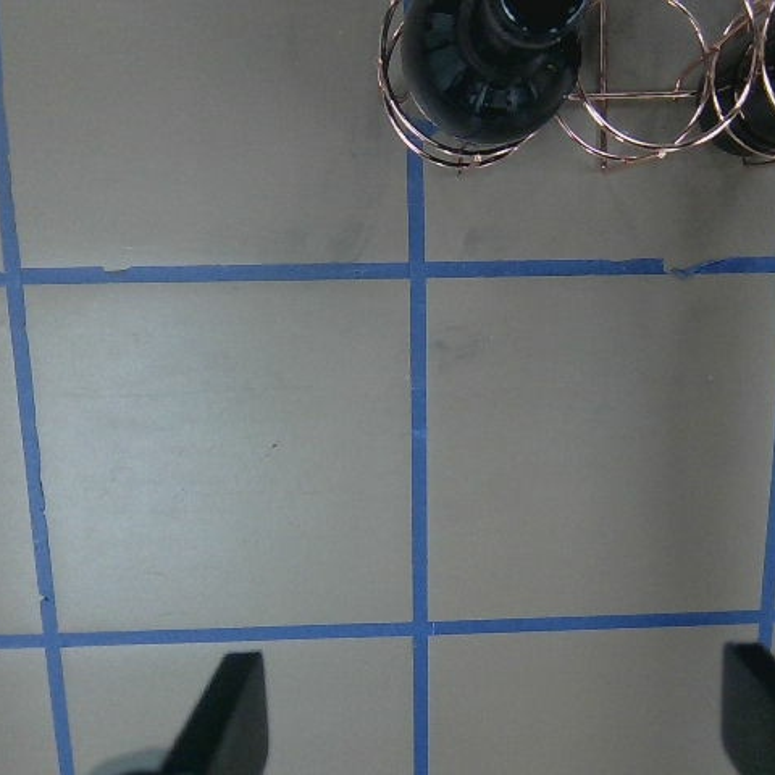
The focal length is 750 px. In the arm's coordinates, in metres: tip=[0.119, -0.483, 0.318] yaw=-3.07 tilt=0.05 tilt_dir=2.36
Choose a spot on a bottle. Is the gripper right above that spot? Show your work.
Bottle: pixel (491, 65)
Where the gripper would land: (437, 415)
Error right in the image ≈ 0.015 m
Error up in the image ≈ 0.156 m
Image right, in the arm's axes = (cos(yaw), sin(yaw)) = (cos(-3.07), sin(-3.07)) = (-0.997, -0.072)
Image up, in the arm's axes = (-sin(yaw), cos(yaw)) = (0.072, -0.997)
Move = error right × image right + error up × image up = 0.015 × (-0.997, -0.072) + 0.156 × (0.072, -0.997) = (-0.004, -0.157) m
Target = tip + move = (0.119, -0.483) + (-0.004, -0.157) = (0.115, -0.640) m
Length of the move = √((-0.004)² + (-0.157)²) = 0.157 m
Lined up (within 0.02 m)? 0.157 ≥ 0.02, so no
